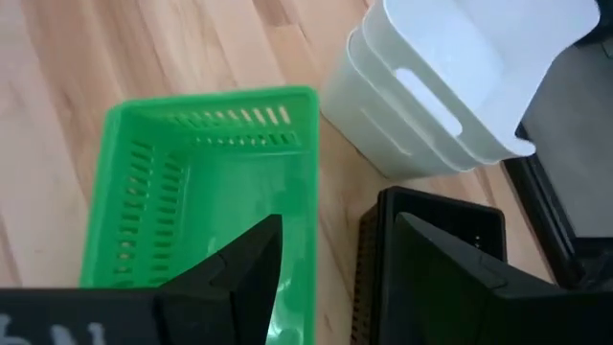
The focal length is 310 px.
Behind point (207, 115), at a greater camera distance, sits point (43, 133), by 3.0 cm.
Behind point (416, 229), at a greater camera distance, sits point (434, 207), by 16.4 cm.
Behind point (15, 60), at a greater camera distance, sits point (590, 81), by 189.6 cm.
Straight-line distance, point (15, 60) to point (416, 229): 29.4 cm.
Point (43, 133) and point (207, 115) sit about 13.1 cm from each other.
